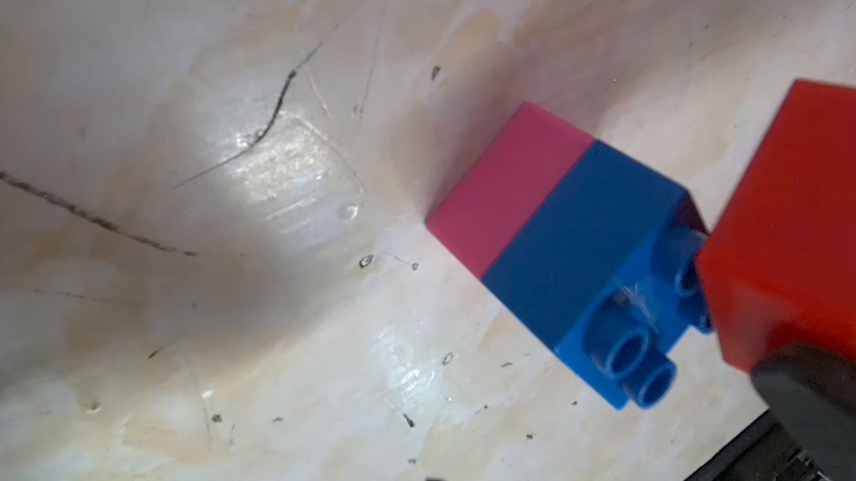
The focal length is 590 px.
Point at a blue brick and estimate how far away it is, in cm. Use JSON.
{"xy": [595, 275], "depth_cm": 9.2}
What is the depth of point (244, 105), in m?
0.089
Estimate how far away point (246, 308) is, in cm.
10.5
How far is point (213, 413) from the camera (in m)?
0.111
